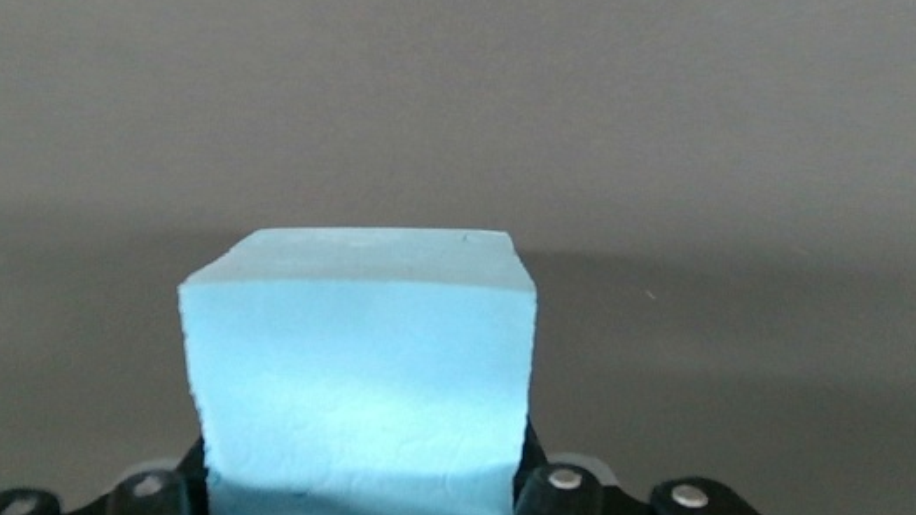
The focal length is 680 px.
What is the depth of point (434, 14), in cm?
24.3
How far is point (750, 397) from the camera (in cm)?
26.4
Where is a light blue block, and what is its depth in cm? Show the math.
Position in the image: (357, 357)
Edges: (201, 417), (525, 417)
Size in the image = 525 − 201 = 324 px
True size ≈ 5.4 cm
Distance = focal length × true size ÷ size in the image = 680 × 5.4 ÷ 324 = 11.3 cm
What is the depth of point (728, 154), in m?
0.248
